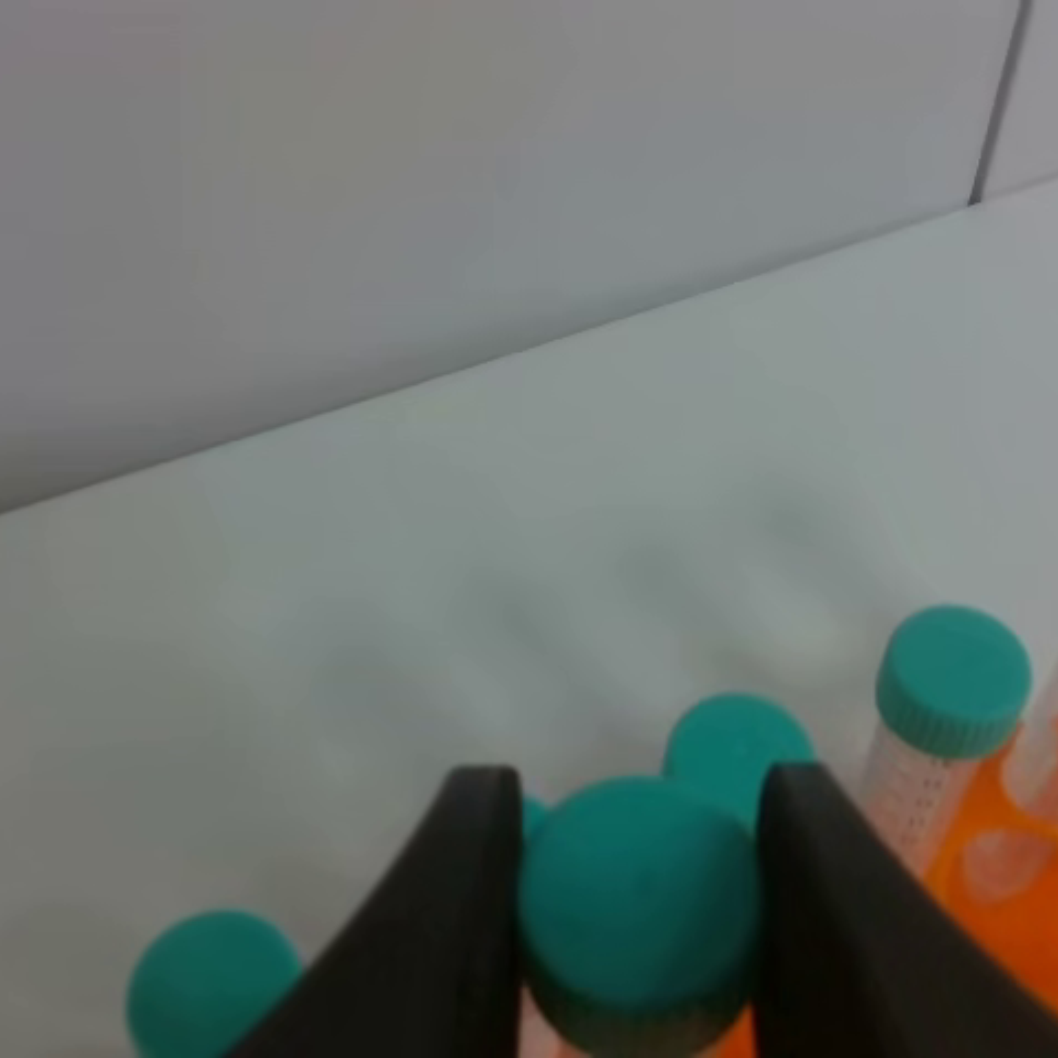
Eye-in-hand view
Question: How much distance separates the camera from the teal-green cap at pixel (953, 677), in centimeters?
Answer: Approx. 21.8 centimeters.

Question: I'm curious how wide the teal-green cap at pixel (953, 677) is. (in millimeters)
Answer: Approx. 23 millimeters.

